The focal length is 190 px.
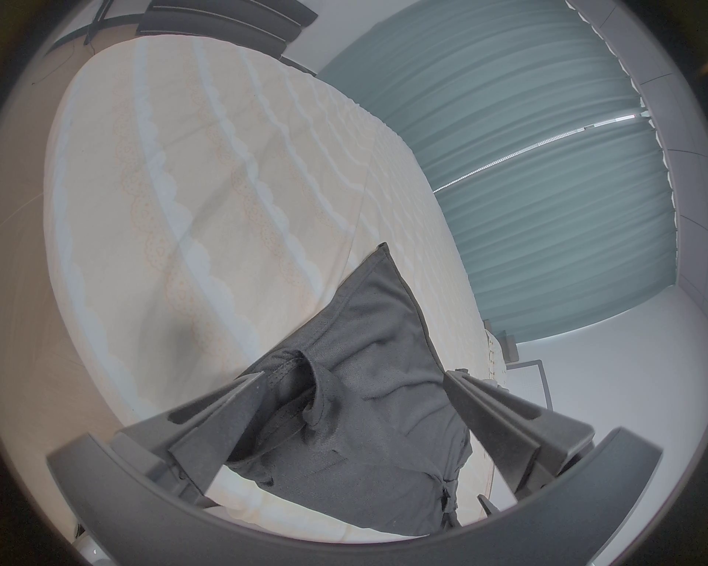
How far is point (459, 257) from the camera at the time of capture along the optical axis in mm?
1122

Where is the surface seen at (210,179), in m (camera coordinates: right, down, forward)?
(-0.107, -0.077, 0.112)

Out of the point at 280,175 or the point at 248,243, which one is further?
the point at 280,175

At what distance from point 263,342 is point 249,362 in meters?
0.02

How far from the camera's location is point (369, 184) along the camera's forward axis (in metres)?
0.34

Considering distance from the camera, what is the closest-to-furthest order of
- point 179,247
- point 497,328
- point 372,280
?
1. point 179,247
2. point 372,280
3. point 497,328

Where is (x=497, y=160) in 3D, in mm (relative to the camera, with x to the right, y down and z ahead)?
(1109, -935, 1082)

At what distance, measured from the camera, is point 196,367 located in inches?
3.25

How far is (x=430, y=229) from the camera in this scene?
63.5 centimetres

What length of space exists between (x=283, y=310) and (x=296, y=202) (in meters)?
0.11

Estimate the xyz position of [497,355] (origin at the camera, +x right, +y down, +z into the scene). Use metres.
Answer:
(1.062, 0.530, 1.134)

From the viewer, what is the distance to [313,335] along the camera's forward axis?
0.14 m

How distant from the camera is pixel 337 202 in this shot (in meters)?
0.23

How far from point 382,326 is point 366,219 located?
0.533ft

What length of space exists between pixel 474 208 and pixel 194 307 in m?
1.73

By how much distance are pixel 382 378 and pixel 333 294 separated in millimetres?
106

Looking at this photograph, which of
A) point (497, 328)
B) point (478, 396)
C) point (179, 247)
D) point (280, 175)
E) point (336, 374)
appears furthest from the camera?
point (497, 328)

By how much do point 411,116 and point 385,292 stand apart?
173.8 cm

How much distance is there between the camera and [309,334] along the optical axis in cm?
14.1

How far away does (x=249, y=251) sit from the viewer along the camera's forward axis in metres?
0.13

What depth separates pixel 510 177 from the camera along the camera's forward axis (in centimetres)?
108.4

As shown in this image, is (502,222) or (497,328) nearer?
(502,222)
